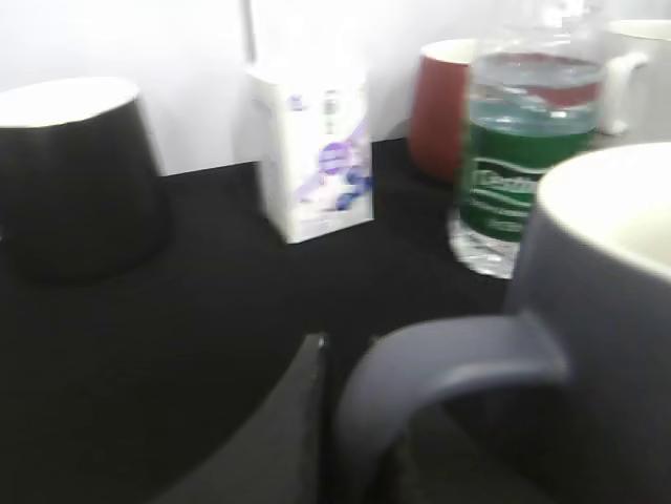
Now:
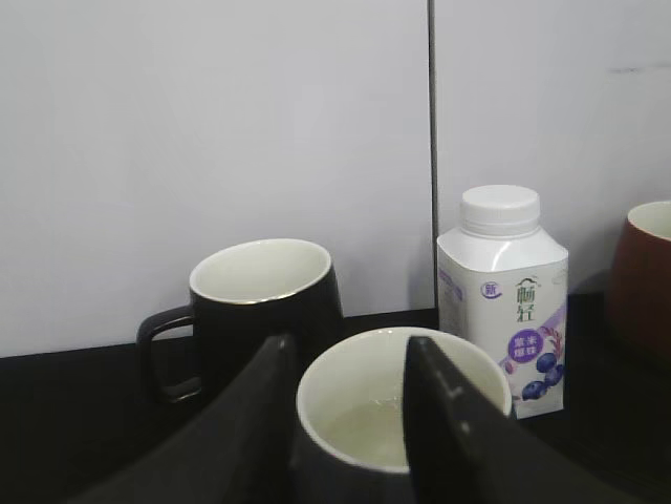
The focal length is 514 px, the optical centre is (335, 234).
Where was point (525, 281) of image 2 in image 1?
[330, 93]
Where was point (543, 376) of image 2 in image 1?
[353, 188]
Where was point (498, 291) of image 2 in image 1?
[304, 103]
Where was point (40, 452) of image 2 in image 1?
out of view
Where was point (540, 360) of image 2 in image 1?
[349, 172]
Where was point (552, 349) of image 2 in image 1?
[359, 161]
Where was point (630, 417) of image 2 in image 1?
[424, 217]
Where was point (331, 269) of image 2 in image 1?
[139, 99]
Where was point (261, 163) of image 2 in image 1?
out of view
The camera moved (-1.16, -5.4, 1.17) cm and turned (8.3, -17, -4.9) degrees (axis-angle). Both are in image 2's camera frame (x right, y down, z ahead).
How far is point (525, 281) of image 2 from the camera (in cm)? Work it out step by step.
In image 1: (330, 93)
Lens distortion: small
With the camera's turn undone = (330, 93) rotated by (-8.3, 17, 4.9) degrees = (494, 173)
Disparity in y = 173 − 281 = -108 px
Pixels from centre = 173 − 234 = -61 px
Depth = (focal length × move down − pixels from centre × move ahead) ÷ disparity = (514 × (-5.4) − (-61) × 1.17) ÷ (-108) = (-2775.6 − (-71.37)) ÷ (-108) = -2704.23 ÷ (-108) = 25.0 cm
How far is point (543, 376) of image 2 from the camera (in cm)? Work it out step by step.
In image 1: (353, 188)
Lens distortion: small
With the camera's turn undone = (353, 188) rotated by (-8.3, 17, 4.9) degrees = (513, 271)
Disparity in y = 271 − 376 = -105 px
Pixels from centre = 271 − 234 = 37 px
Depth = (focal length × move down − pixels from centre × move ahead) ÷ disparity = (514 × (-5.4) − 37 × 1.17) ÷ (-105) = (-2775.6 − 43.29) ÷ (-105) = -2818.89 ÷ (-105) = 26.8 cm
